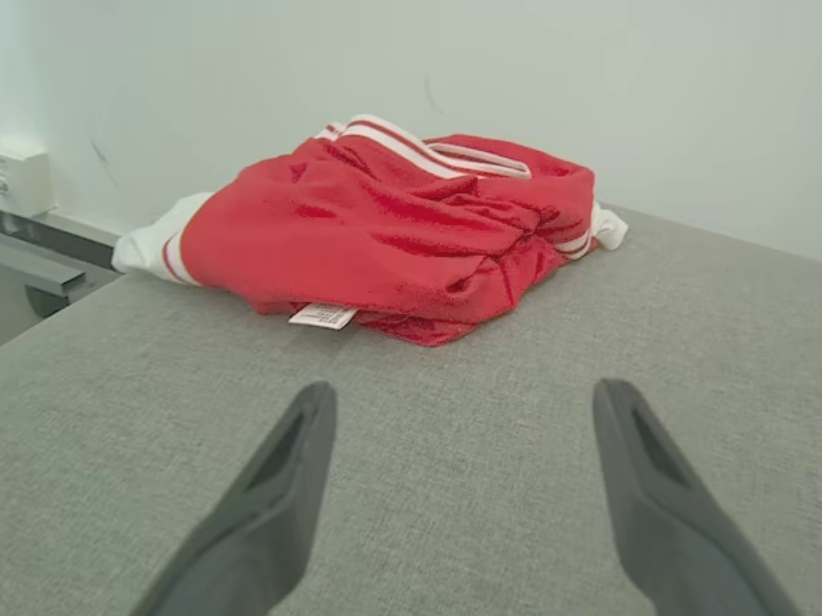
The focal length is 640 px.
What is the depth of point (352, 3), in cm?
67.5
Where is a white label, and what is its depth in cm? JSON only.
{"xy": [330, 317], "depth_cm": 28.6}
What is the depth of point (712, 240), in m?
0.487
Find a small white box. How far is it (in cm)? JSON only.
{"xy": [12, 158], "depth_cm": 83.6}
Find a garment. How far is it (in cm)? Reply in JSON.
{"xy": [401, 227], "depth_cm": 33.1}
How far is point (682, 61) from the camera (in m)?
0.619
